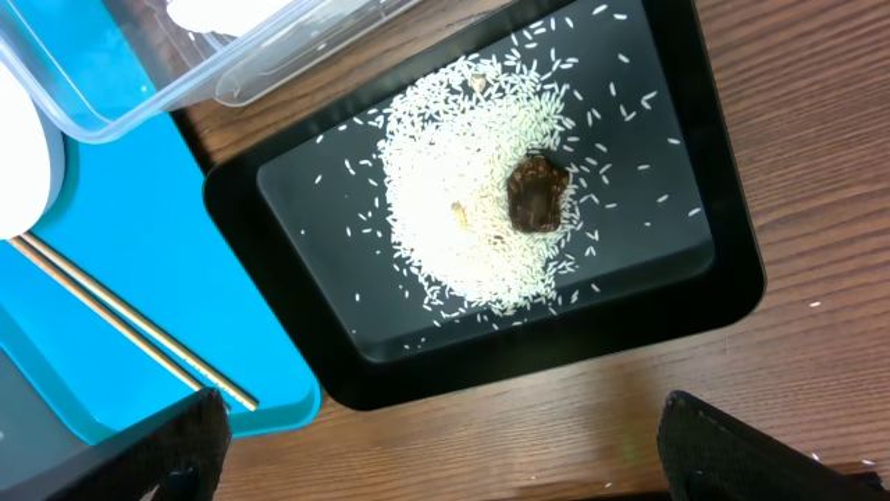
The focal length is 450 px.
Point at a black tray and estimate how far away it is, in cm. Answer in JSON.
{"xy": [320, 363], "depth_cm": 31.5}
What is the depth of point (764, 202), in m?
0.241
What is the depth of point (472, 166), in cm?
26.2
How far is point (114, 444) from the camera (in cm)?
6.8
